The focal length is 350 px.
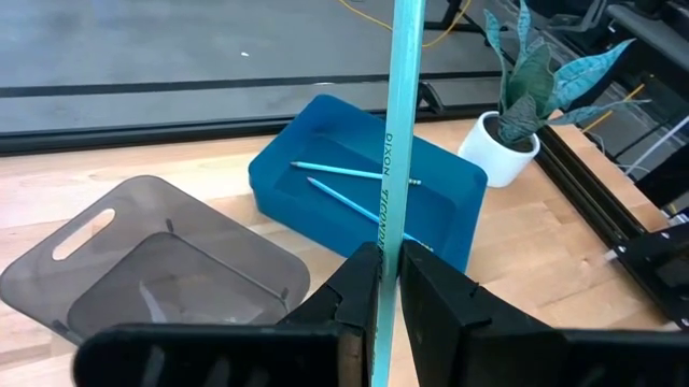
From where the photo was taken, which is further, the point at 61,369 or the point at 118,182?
the point at 118,182

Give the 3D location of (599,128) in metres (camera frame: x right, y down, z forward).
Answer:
(1.712, -0.471, 2.349)

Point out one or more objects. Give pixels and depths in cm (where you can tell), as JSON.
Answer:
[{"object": "clear grey bin", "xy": [163, 270]}, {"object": "white pot", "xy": [501, 141], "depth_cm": 52.1}]

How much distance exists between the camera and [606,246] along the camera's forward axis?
1.723 feet

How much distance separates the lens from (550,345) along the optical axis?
0.112 feet

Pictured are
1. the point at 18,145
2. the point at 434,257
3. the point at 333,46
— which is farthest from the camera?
the point at 333,46

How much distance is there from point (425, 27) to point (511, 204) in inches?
111.49

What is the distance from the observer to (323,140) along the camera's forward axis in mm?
520

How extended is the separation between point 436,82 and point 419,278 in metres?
2.620

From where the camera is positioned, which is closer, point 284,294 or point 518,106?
point 284,294

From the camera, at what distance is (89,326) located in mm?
309

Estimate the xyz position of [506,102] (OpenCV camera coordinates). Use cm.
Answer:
(21.6, -12.9, 47.1)

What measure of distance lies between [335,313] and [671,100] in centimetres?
104.5

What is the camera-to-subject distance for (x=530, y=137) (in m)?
0.528

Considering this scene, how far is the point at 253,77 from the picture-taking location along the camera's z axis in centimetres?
206.4

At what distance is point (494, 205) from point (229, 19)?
248.6 cm

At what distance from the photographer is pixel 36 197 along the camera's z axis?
1.218 feet

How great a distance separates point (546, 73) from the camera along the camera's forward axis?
0.385 m
